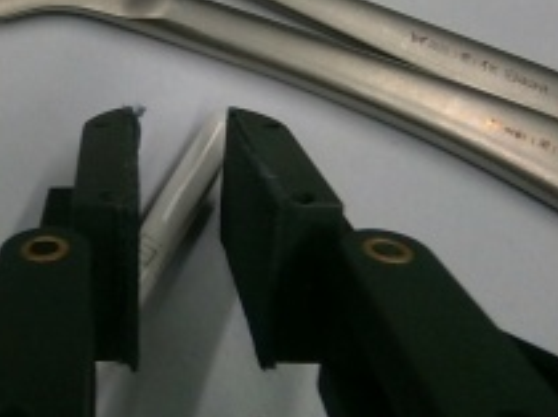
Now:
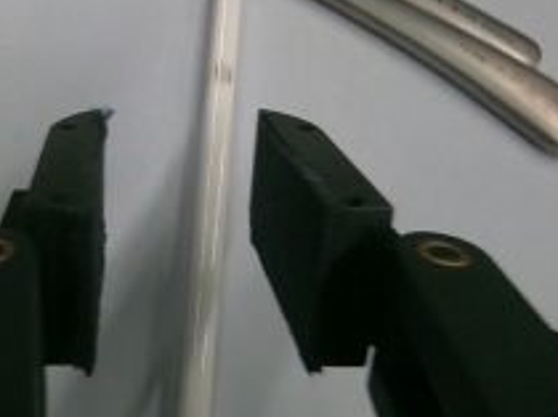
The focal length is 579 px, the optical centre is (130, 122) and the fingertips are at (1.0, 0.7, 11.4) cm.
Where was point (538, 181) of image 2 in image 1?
out of view
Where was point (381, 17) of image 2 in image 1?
[375, 94]
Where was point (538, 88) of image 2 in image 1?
out of view
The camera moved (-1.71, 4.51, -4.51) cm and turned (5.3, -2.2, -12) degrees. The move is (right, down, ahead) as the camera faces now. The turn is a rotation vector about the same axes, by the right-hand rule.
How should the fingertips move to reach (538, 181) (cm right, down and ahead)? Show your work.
In image 1: out of view, so can't triangulate
Depth: about 14.4 cm
Right of the camera: about 10.3 cm
Down from the camera: about 1.5 cm
Offset = (right, down, depth) - fingertips = (10.3, 1.5, 14.4) - (1.0, 0.7, 11.4) = (9.3, 0.8, 3.0) cm
Is that point where the fingertips would close? no
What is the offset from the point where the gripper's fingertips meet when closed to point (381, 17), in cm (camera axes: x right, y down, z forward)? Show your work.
In image 1: (375, 94)
Lens distortion: small
Without the rotation = (375, 94) rotated by (-5.3, 2.2, 12) degrees = (397, 202)
Disparity in y = 202 - 17 = 185 px
Pixels from centre = 202 - 122 = 80 px
Depth = (focal length * move down - pixels from centre * move ahead) / disparity = (579 * 4.51 - 80 * (-4.51)) / 185 = (2611.29 - (-360.8)) / 185 = 2972.09 / 185 = 16.1 cm
Right of the camera = (x - centre x) * depth / focal length = (381 - 130) * 16.1 / 579 = 7.0 cm
Down from the camera = (y - centre y) * depth / focal length = (17 - 122) * 16.1 / 579 = -2.9 cm
Offset = (right, down, depth) - fingertips = (7.0, -2.9, 16.1) - (1.0, 0.7, 11.4) = (6.0, -3.6, 4.7) cm
Is that point where the fingertips would close? no
